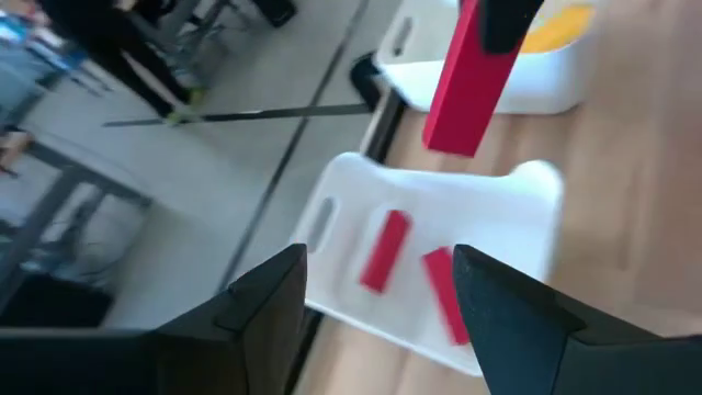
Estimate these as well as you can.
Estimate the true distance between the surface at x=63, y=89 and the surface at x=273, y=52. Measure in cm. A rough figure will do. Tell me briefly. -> The distance from the surface at x=63, y=89 to the surface at x=273, y=52 is 279 cm.
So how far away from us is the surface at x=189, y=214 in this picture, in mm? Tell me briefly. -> From the viewpoint of this photo, the surface at x=189, y=214 is 2426 mm away.
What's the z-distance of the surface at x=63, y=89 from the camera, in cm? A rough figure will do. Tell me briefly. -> In this image, the depth of the surface at x=63, y=89 is roughly 401 cm.
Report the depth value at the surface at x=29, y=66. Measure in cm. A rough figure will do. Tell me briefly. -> The surface at x=29, y=66 is at a depth of 381 cm.
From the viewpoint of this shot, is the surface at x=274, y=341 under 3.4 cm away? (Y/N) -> N
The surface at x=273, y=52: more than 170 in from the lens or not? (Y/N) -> N
